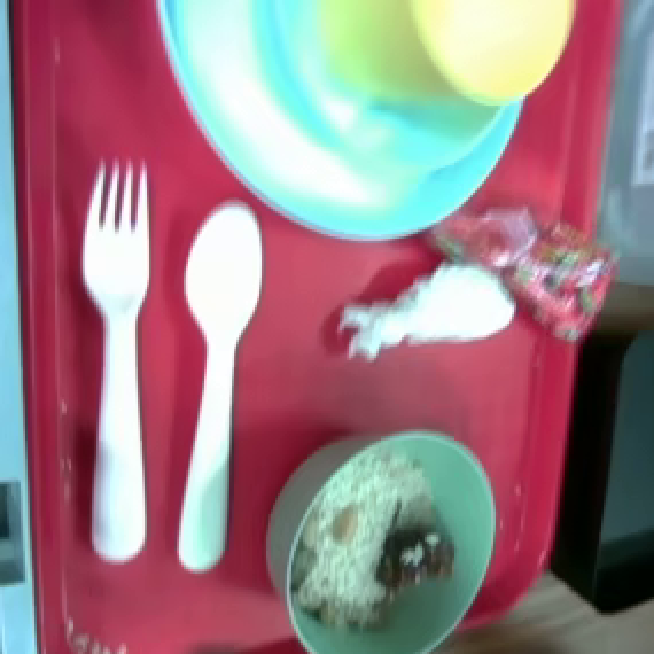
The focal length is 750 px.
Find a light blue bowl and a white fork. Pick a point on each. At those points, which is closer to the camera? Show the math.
Light blue bowl: pixel (359, 203), depth: about 34.1 cm
White fork: pixel (118, 232), depth: about 29.0 cm
Compare the depths: 29.0 < 34.1
Closer: white fork
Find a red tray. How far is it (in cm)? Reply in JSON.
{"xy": [134, 616], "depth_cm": 33.1}
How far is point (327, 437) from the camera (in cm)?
36.8
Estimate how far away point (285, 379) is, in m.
0.35
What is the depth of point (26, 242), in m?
0.27
